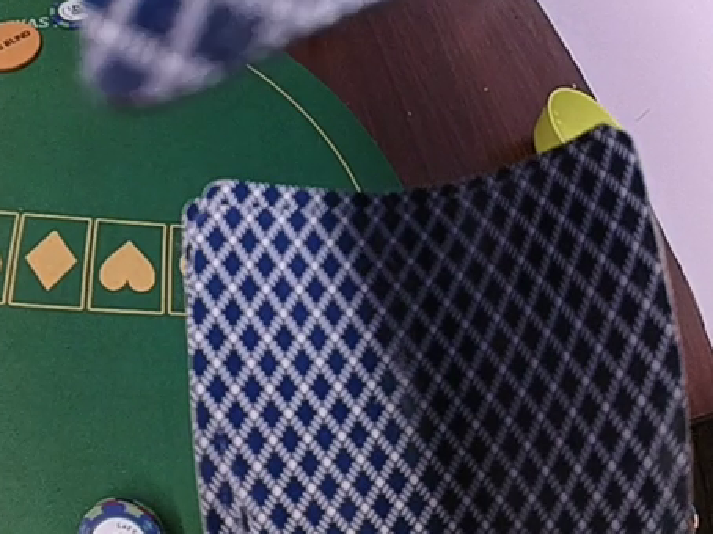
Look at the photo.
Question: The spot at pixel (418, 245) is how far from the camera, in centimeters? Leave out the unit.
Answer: 6.5

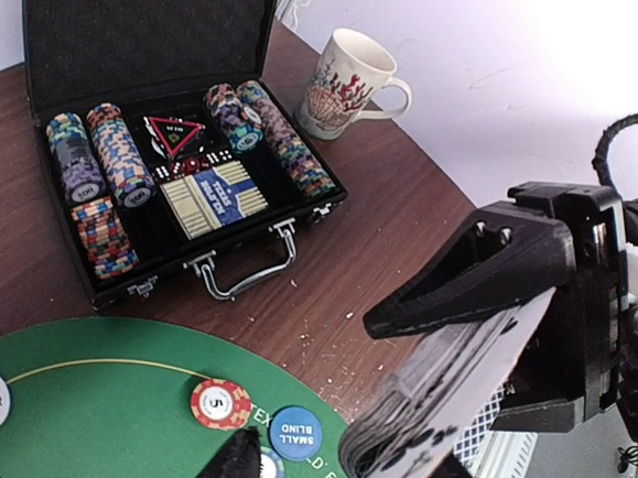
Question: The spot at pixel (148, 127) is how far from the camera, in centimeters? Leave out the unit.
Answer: 35.7

